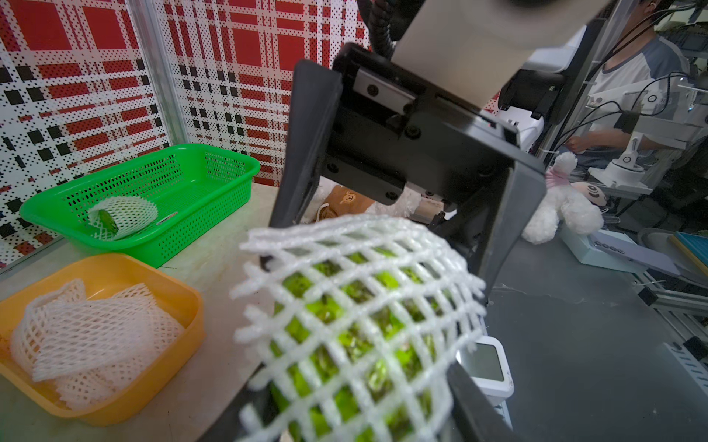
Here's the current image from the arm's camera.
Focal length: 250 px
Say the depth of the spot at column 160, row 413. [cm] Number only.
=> 30.8
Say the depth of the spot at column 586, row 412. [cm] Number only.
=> 35.6
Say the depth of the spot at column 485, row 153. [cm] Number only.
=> 11.6
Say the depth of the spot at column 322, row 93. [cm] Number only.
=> 10.2
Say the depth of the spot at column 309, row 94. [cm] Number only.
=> 10.1
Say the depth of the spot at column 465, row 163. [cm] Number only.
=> 12.4
